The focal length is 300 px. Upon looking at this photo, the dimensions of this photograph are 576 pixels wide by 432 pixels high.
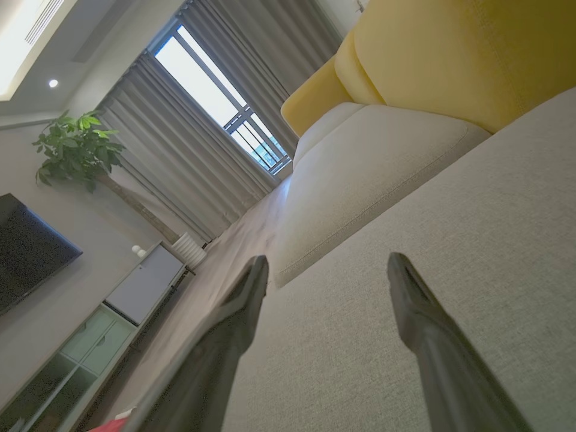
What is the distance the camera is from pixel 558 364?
0.136 m

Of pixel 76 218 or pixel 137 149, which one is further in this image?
pixel 137 149

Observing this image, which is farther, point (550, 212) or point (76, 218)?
point (76, 218)

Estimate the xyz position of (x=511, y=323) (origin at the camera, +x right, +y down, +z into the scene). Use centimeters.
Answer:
(14.5, 6.9, 17.0)

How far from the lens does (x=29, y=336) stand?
6.853ft

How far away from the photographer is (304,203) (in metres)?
0.838

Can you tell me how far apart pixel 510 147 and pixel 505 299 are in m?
0.234

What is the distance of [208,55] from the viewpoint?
11.345ft

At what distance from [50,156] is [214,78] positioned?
1854 mm

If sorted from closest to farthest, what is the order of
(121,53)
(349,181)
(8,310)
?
(349,181)
(8,310)
(121,53)

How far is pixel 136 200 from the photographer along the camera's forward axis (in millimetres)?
3446

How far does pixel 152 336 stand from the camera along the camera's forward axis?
2505mm

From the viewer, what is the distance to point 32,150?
3.156 meters

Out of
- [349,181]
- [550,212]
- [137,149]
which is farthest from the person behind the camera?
[137,149]

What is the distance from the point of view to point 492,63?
461mm

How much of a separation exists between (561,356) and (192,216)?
4.235 m

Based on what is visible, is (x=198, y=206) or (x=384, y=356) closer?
(x=384, y=356)

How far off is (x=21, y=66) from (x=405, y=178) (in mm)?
3601

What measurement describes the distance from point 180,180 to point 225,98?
1.175 metres

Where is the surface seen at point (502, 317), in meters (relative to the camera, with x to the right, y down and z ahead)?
(0.144, 0.068, 0.177)

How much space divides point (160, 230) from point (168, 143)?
1102mm

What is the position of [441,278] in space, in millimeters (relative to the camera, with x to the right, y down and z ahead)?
(133, 53, 238)

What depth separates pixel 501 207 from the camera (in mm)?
255
